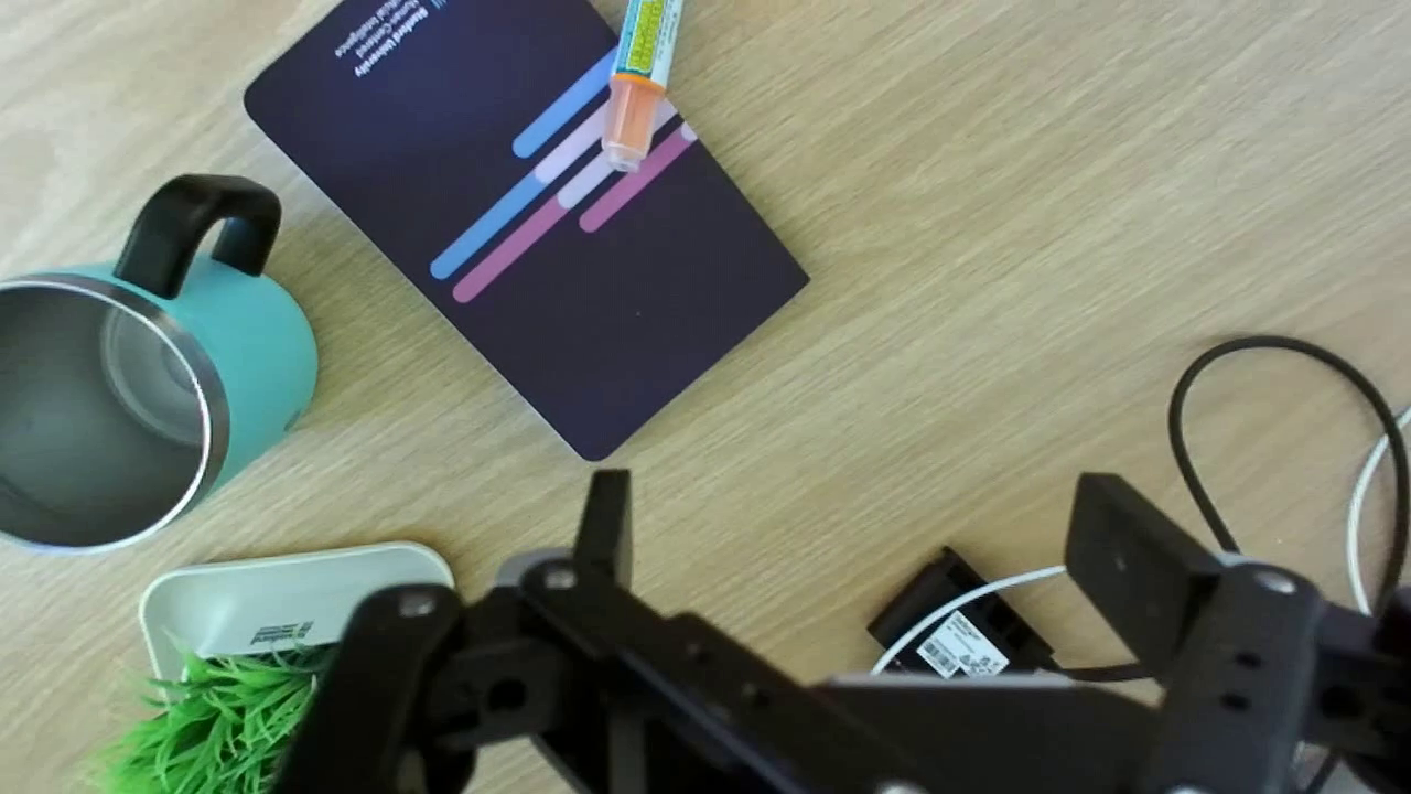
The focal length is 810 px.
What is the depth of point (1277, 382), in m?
0.42
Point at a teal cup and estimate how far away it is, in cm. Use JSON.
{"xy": [135, 442], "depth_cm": 28.5}
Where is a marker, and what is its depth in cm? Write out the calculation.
Location: (634, 117)
Edges: (611, 77), (666, 88)
Size in pixels = sqrt((666 - 611)^2 + (88 - 77)^2) = 56 px
Actual size ≈ 2.2 cm
Depth = focal length * actual size / size in pixels = 810 * 2.2 / 56 = 31.8 cm
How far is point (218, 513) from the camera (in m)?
0.37
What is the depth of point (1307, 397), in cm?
42.6
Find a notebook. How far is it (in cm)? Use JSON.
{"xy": [604, 274], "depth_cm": 35.0}
